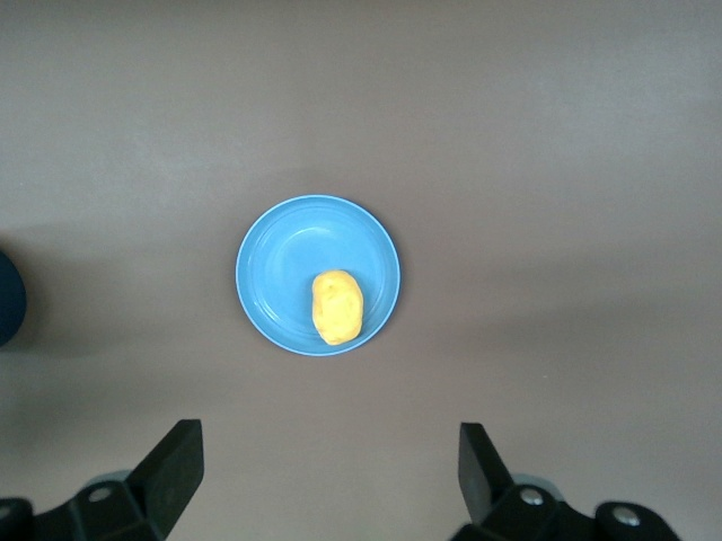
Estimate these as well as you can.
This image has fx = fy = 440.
(1) If a report wrongly lists one of the blue plate @ (309,236) or the potato as the smaller, which one does it list?
[a] the blue plate [b] the potato
Solution: [a]
(2) For a close-range photo scan at the same distance, which of the potato or the blue plate @ (309,236) would take more shots to cover completely?
[a] the blue plate [b] the potato
Solution: [a]
